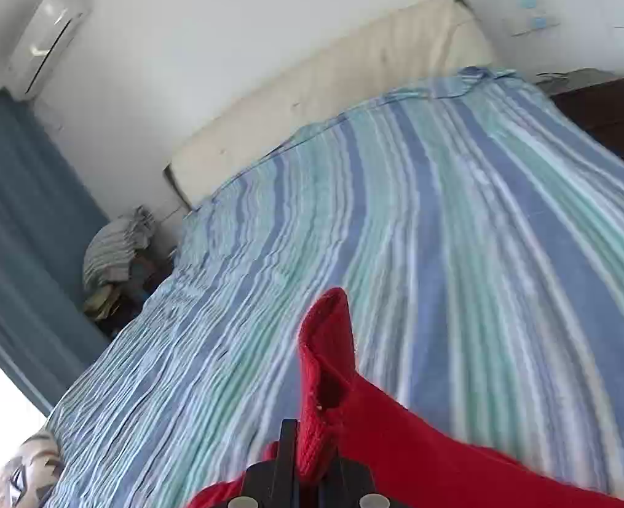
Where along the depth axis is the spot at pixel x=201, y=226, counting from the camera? 177 centimeters from the camera.
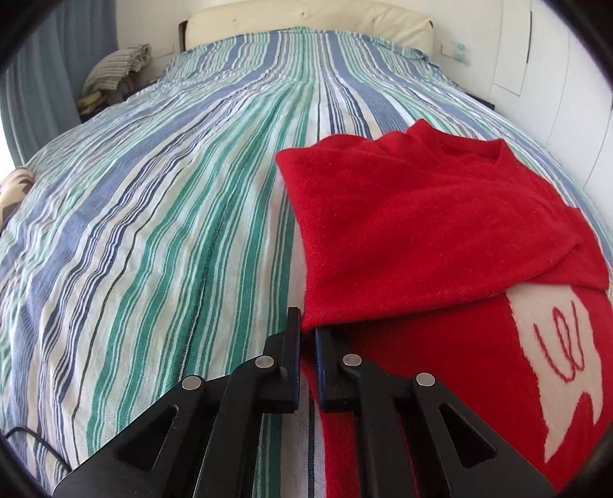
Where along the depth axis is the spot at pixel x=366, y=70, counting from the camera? 75 centimeters from the camera.
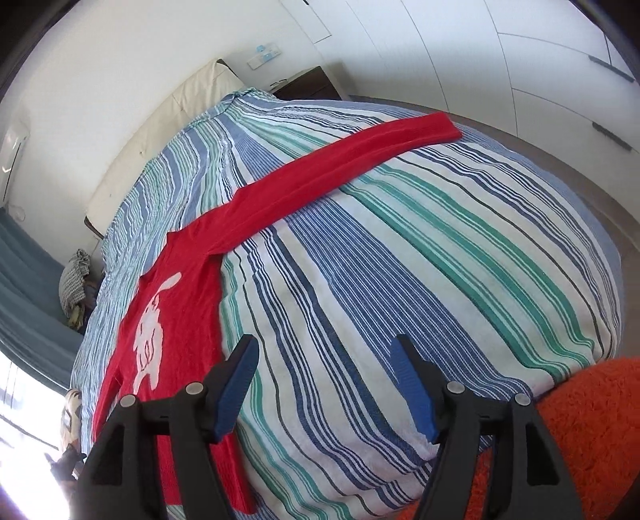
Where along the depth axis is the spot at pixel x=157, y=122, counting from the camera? 117 centimeters from the camera.
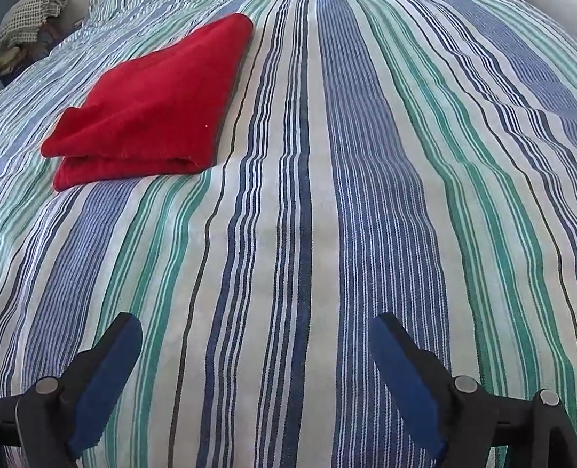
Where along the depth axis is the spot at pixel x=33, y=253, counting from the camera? 23 centimeters from the camera.
